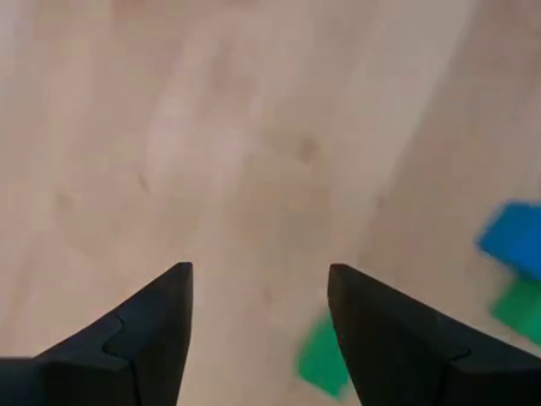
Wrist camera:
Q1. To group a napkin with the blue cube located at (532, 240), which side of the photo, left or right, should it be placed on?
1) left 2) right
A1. 2

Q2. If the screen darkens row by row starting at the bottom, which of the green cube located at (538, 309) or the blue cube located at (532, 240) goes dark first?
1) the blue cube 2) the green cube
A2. 2

